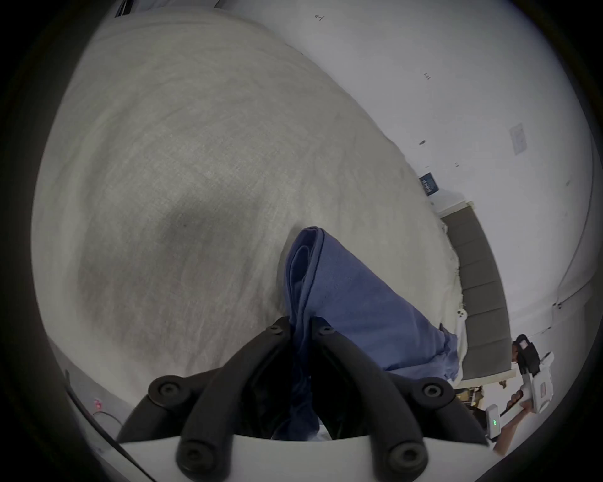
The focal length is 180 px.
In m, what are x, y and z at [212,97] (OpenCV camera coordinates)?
(-0.083, -0.134, 0.115)

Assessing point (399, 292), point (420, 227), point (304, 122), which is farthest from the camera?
point (420, 227)

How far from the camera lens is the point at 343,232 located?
172 millimetres

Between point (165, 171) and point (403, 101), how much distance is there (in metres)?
1.179

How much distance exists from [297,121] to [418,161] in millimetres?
1151

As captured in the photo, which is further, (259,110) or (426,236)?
(426,236)

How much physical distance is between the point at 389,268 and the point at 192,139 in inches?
10.06

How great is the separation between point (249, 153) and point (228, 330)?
4.87 inches

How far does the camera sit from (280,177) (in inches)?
5.44

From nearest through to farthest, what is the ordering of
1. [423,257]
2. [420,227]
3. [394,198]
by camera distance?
[394,198]
[423,257]
[420,227]

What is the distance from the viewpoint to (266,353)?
0.220 feet

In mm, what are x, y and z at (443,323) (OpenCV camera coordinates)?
(435, 253, 395)

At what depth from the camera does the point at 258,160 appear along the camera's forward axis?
0.421ft

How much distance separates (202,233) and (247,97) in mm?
163

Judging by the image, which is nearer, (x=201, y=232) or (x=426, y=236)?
(x=201, y=232)

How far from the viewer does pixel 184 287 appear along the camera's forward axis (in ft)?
0.239

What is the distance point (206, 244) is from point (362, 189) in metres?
0.217

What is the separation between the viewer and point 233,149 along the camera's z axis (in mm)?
116

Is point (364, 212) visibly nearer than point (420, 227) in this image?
Yes

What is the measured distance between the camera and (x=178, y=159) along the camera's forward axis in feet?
0.282

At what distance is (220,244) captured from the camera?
9.2cm

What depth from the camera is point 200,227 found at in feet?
0.284

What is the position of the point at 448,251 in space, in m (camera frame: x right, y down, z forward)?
(0.819, 0.054, 0.777)
